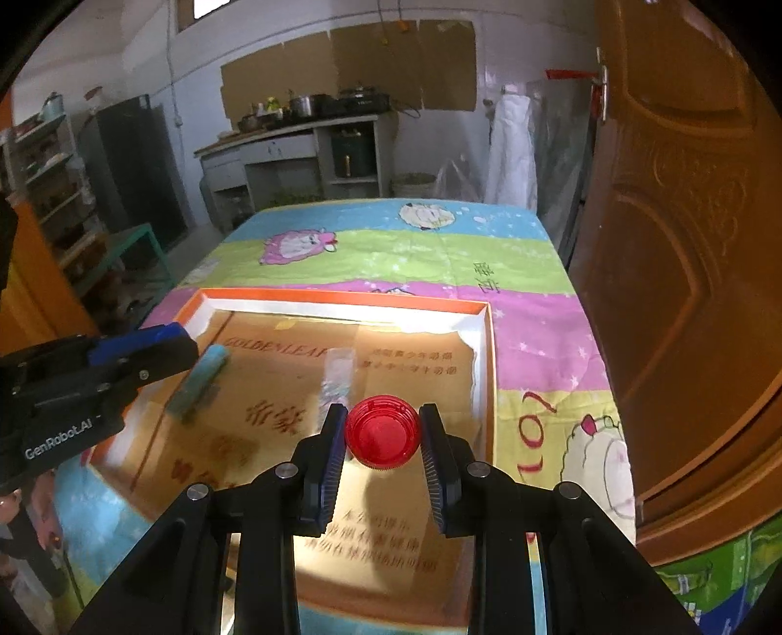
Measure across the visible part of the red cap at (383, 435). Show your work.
Physical span ≈ 3.0 cm
Endpoints: (383, 394), (383, 470)
Span in pixels = 470 - 394 = 76 px
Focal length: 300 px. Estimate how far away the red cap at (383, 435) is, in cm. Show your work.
Depth = focal length · physical span / span in pixels = 300 · 3.0 / 76 = 11.8 cm
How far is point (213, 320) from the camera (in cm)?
29.7
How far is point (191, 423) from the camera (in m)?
0.20
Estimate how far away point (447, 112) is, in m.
1.44
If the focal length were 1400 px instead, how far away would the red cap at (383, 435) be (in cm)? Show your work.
Depth = focal length · physical span / span in pixels = 1400 · 3.0 / 76 = 55.3 cm
